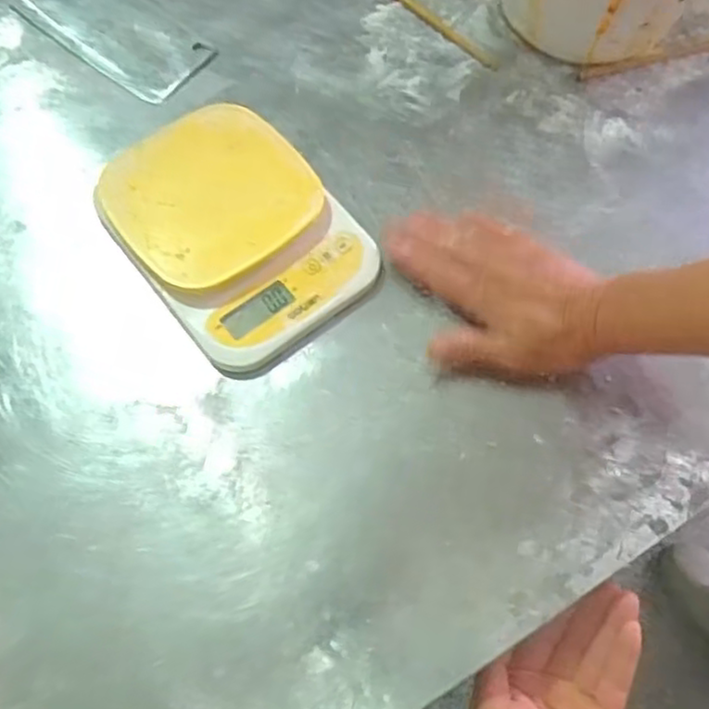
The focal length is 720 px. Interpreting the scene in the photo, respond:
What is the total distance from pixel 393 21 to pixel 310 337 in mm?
318

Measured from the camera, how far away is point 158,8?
645mm

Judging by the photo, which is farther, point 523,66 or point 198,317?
point 523,66

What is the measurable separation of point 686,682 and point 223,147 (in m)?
1.054

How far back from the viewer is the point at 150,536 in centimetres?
46.0

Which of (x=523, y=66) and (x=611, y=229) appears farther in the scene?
(x=523, y=66)

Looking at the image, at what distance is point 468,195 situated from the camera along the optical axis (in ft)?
1.863

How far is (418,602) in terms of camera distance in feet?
1.484

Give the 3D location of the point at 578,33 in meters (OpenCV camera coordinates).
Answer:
(0.185, -0.264, 0.597)

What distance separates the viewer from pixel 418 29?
0.642m

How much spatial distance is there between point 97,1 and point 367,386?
43.6 cm

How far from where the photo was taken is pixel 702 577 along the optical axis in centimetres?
113.4

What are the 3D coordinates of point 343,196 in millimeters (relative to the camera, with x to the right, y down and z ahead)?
(-9, -126, 576)

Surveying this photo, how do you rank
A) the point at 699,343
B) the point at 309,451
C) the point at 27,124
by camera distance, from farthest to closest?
the point at 27,124
the point at 309,451
the point at 699,343

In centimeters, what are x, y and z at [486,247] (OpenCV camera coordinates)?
(9.5, -7.7, 52.6)

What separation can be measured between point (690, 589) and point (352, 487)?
87.3 centimetres

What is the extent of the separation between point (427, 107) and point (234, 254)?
22.0 cm

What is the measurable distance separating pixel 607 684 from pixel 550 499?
12.0 centimetres

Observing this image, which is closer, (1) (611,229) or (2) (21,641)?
(2) (21,641)

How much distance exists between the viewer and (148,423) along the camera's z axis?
0.492m

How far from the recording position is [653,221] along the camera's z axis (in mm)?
559

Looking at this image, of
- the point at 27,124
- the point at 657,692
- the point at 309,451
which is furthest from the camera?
the point at 657,692

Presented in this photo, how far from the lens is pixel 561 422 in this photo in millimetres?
498
